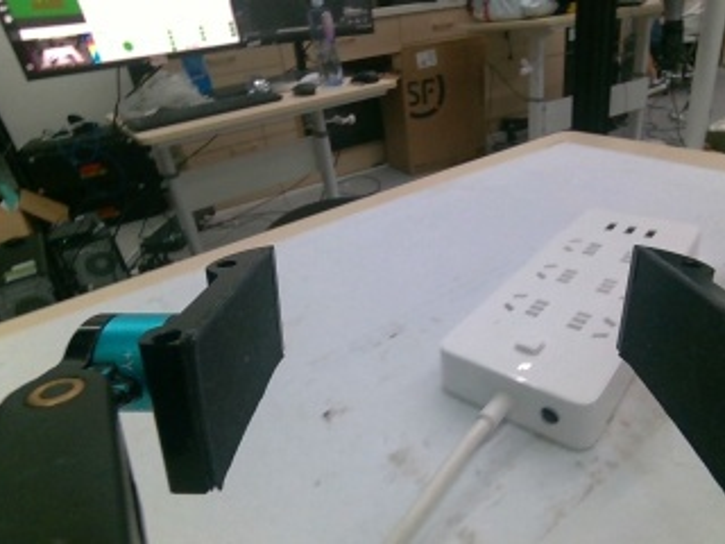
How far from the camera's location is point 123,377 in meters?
0.080

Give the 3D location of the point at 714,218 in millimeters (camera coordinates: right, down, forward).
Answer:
(304, -46, 396)

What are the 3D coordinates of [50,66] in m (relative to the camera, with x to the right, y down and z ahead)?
(-0.846, -0.561, 1.419)

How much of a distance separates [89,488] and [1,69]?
10.030ft

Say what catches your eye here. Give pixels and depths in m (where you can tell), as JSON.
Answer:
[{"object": "strip", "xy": [574, 325], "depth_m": 0.257}, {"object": "cord", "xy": [454, 470]}]

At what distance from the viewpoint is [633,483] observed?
20.3 centimetres

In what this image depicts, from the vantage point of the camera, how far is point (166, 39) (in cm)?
154.1

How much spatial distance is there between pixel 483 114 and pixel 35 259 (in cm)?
222.1

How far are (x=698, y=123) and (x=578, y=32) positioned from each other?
38.63 inches

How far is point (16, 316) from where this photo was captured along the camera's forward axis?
134.3cm

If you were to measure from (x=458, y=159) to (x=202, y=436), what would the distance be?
9.342ft

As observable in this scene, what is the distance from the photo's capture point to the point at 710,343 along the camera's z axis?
0.246 ft

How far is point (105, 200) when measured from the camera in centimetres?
253.2

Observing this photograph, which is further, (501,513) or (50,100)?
(50,100)

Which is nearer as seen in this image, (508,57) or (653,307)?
(653,307)

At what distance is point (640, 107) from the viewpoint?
2428mm

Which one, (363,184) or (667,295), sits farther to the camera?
(363,184)

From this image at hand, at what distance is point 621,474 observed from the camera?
207 millimetres
